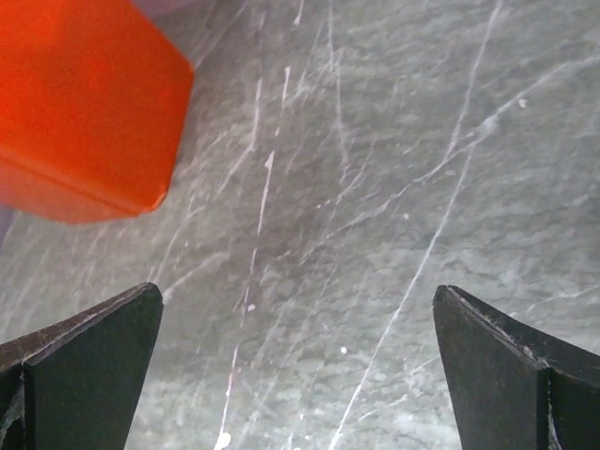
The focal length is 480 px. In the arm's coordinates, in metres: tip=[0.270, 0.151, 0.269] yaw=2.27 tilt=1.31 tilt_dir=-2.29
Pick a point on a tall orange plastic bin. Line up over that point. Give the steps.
Tall orange plastic bin: at (19, 80)
Going straight down, the gripper lands at: (480, 375)
Gap right in the picture: about -0.334 m
Gap up in the picture: about 0.257 m
Picture right, in the arm's axes = (cos(yaw), sin(yaw)) = (cos(2.27), sin(2.27)) = (-0.644, 0.765)
Picture up, in the arm's axes = (-sin(yaw), cos(yaw)) = (-0.765, -0.644)
Move = gap right * picture right + gap up * picture up = -0.334 * (-0.644, 0.765) + 0.257 * (-0.765, -0.644) = (0.018, -0.421) m
New position = tip + move = (0.270, 0.151) + (0.018, -0.421) = (0.288, -0.270) m
Distance to move = sqrt(0.018^2 + (-0.421)^2) = 0.421 m
Lined up before moving (within 0.02 m)? 0.421 >= 0.02, so no
